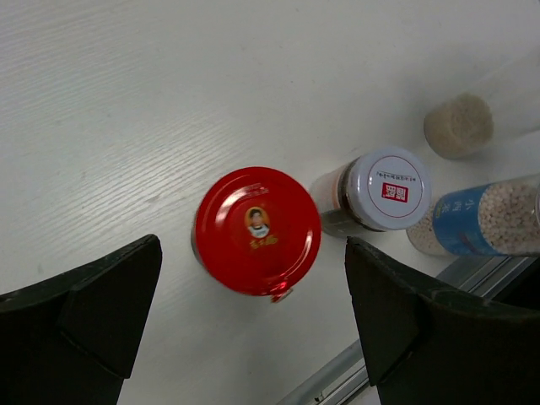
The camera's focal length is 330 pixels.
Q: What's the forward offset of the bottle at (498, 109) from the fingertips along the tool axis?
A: around 0.155m
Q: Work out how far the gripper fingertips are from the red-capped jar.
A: around 0.013m
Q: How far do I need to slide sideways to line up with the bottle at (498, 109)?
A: 0.200m right
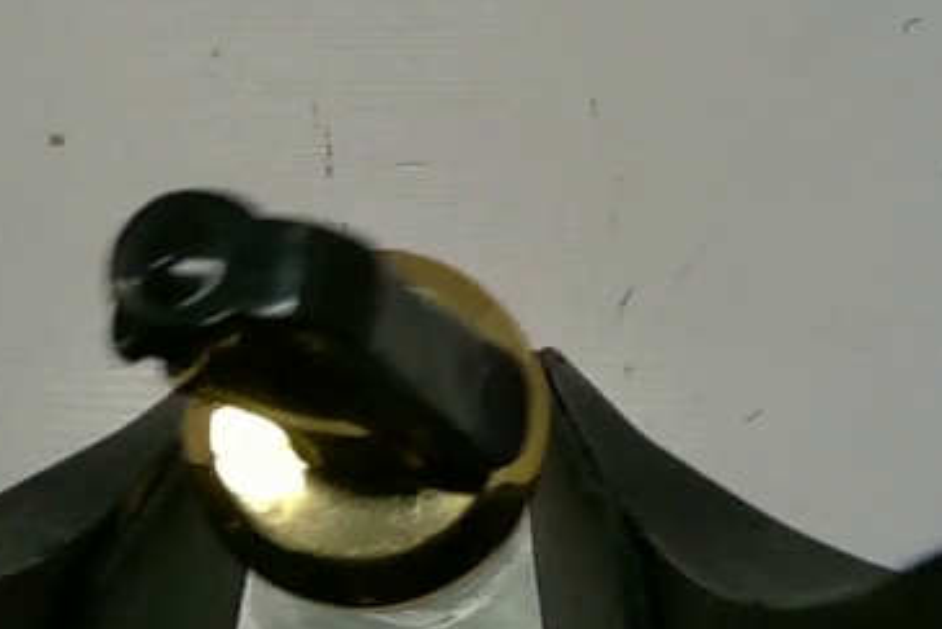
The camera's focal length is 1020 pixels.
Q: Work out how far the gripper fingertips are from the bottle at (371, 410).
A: around 0.072m
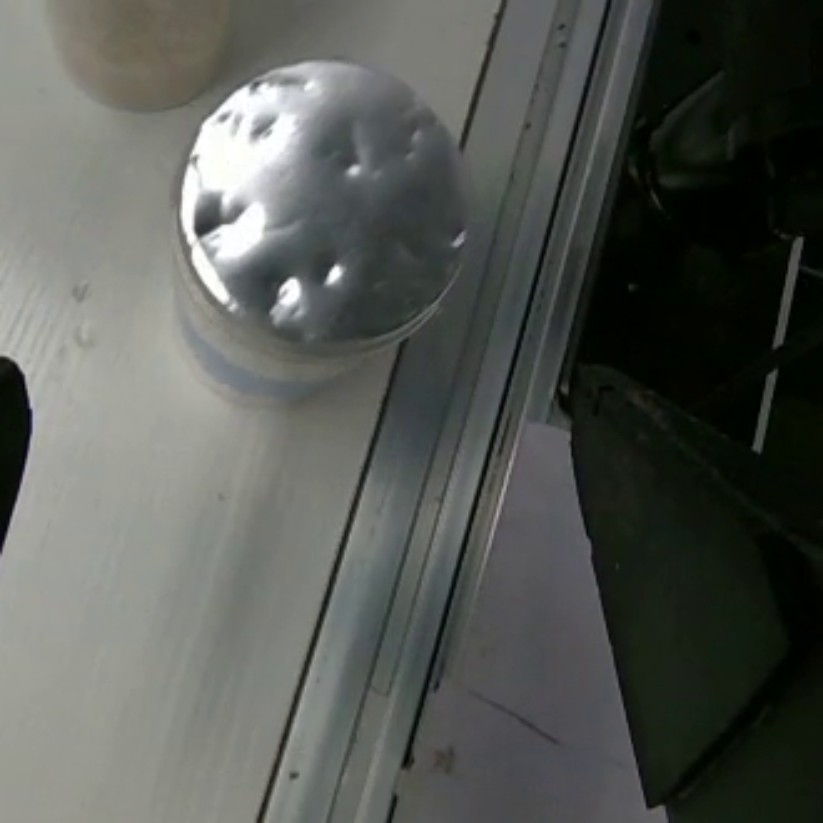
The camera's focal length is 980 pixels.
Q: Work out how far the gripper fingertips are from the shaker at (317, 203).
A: around 0.047m
